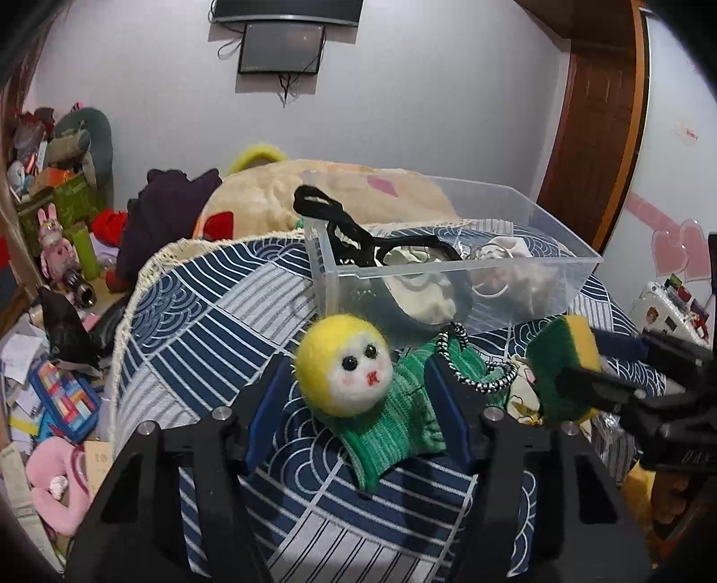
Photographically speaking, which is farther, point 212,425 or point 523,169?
point 523,169

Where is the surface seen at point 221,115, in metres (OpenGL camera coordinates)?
(-0.702, 0.890, -1.072)

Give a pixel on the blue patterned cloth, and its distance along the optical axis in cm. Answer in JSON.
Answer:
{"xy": [215, 332], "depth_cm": 18.3}

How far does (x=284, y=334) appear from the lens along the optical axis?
0.189 metres

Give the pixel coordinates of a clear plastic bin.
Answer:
(452, 278)

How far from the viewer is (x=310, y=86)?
3.678 feet

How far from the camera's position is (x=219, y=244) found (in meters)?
0.276

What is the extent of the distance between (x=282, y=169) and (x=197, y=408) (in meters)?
0.685

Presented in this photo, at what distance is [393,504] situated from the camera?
10.9cm

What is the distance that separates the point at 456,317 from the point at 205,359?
0.173 metres

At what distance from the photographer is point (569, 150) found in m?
1.490

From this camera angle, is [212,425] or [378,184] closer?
[212,425]

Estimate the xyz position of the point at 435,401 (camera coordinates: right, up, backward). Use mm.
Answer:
(30, -43, -98)

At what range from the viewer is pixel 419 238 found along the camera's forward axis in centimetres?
23.1

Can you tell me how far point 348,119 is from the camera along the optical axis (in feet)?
4.253

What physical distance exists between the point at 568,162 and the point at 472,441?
7.983 ft

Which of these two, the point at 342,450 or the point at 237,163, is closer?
the point at 342,450

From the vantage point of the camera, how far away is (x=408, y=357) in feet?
0.475

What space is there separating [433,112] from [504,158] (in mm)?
733
